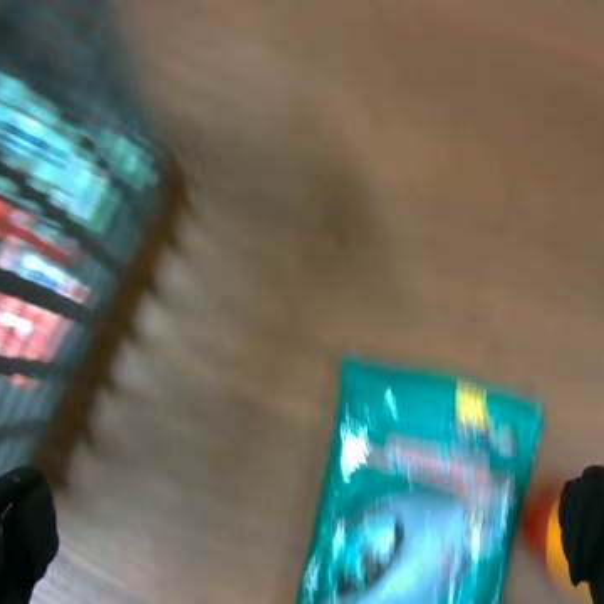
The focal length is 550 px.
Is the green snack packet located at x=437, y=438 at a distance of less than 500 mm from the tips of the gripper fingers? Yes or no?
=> yes
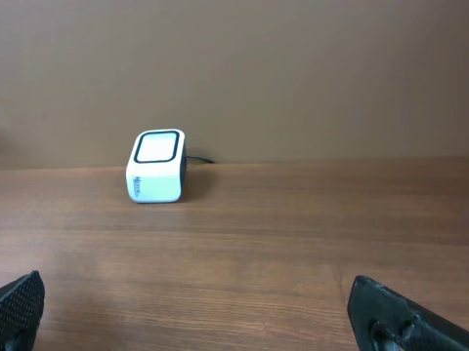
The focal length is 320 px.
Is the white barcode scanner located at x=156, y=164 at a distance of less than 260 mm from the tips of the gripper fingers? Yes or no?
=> no
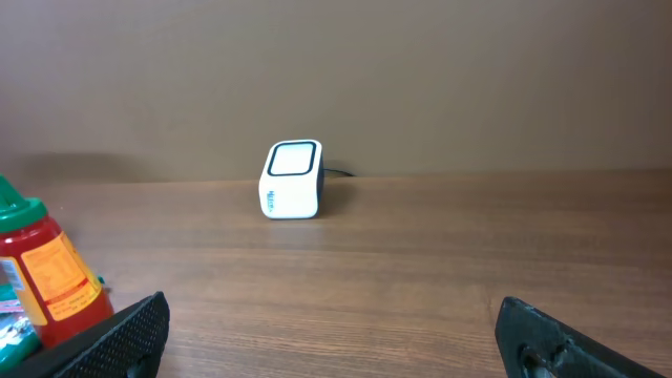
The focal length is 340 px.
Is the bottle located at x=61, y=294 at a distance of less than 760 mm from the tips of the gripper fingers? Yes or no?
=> yes
